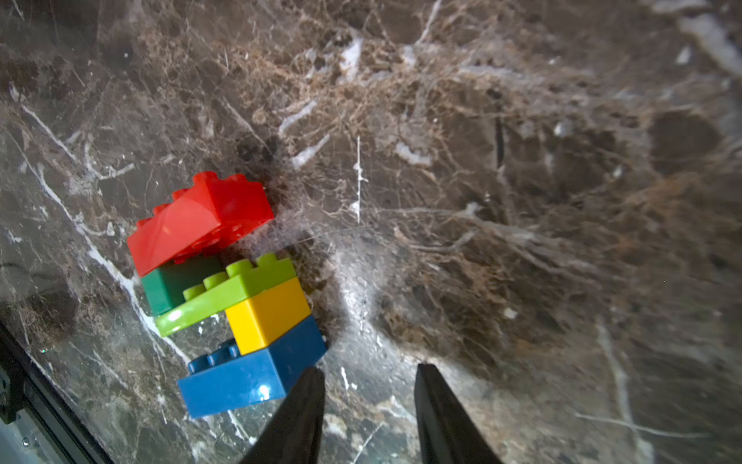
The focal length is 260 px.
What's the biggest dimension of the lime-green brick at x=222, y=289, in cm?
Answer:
6.9 cm
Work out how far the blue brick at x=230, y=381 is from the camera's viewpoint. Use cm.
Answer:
11.2 cm
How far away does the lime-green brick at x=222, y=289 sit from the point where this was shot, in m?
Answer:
0.108 m
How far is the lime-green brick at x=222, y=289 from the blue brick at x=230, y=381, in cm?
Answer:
3.8 cm
